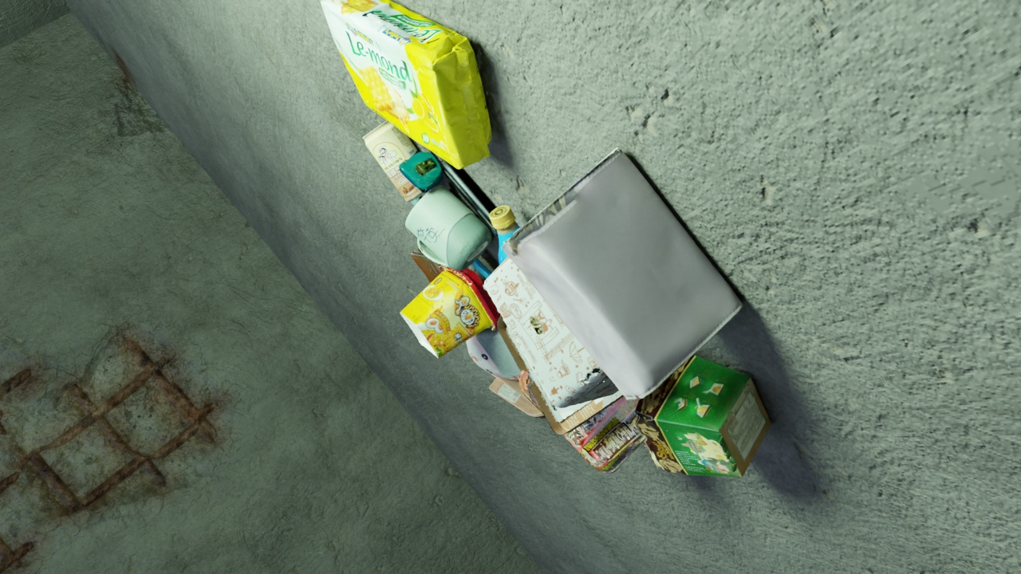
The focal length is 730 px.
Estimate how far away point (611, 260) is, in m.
0.66
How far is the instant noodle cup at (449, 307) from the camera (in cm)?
117.3
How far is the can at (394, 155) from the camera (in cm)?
108.2
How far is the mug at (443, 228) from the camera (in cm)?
107.9
